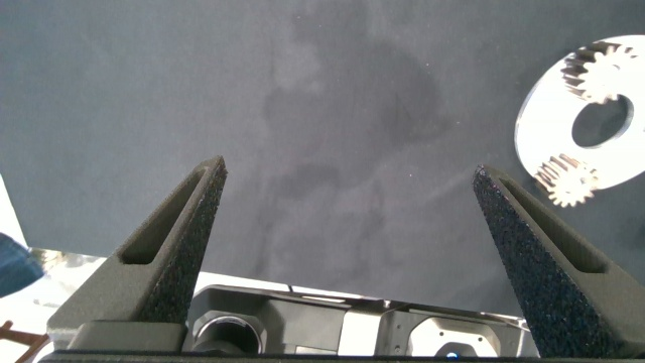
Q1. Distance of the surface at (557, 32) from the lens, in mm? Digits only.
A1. 255

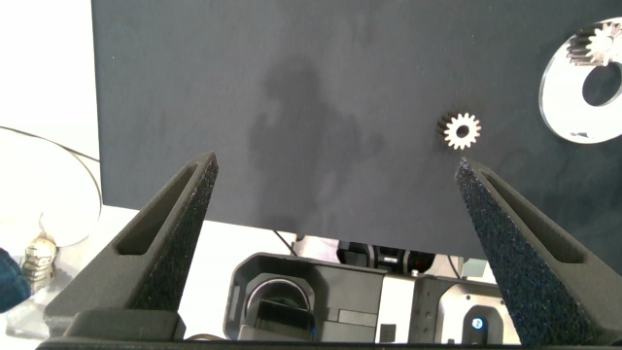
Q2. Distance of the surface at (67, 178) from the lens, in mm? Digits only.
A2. 1235

